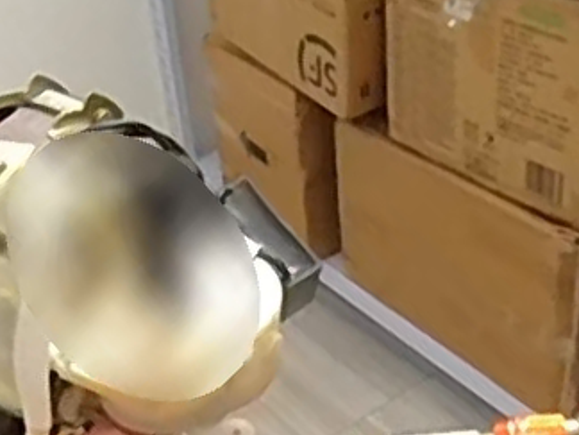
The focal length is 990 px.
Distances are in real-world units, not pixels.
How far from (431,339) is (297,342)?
10.61 inches

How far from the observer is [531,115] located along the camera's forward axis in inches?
47.12

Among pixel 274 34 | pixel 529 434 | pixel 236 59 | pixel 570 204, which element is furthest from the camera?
pixel 236 59

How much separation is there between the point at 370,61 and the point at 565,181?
34.6 cm

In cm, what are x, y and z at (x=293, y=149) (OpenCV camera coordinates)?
(0.8, -11.1, 162.8)

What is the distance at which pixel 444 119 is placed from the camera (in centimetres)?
133.3

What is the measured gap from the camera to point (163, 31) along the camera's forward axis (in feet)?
6.434

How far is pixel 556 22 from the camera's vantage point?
1104 mm

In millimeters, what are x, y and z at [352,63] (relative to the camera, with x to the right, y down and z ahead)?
(90, -219, 1409)

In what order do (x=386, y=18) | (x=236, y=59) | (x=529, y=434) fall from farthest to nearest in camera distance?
(x=236, y=59)
(x=386, y=18)
(x=529, y=434)

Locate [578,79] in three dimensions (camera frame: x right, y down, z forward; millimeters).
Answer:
(328, -156, 1118)

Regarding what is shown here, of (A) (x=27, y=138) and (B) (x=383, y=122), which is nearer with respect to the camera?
(A) (x=27, y=138)

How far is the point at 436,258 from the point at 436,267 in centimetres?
1.5

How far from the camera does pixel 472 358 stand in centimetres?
146.3

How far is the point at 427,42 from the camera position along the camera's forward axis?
1.312 meters

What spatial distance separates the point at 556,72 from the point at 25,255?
989mm

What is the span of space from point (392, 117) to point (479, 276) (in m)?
0.261

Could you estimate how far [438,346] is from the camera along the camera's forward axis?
61.42 inches

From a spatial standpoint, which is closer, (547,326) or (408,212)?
(547,326)

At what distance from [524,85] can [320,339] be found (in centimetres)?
69.5

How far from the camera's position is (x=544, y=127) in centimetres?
118.8

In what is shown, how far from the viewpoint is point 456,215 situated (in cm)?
135.7

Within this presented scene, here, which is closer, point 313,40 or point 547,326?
point 547,326
